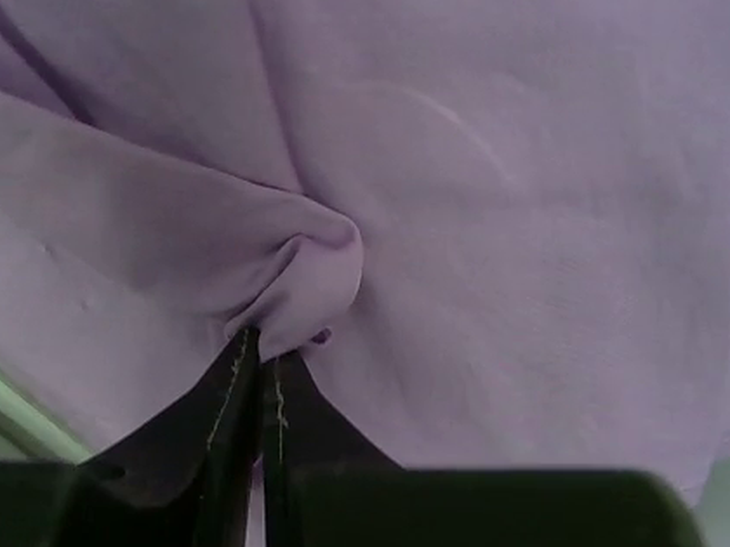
Is point (249, 270) or is point (183, 375) the farther one from the camera? point (183, 375)
What's the distance from my viewpoint to point (727, 16)? 11.5cm
Which one's nearer, point (480, 183) or point (435, 414)? point (480, 183)
Depth of point (327, 349) from the viewer? 15.7cm
Find the real distance, not the image one, between point (183, 375) and point (480, 183). 8.1cm
Let me know the depth of point (193, 452). 8.1cm
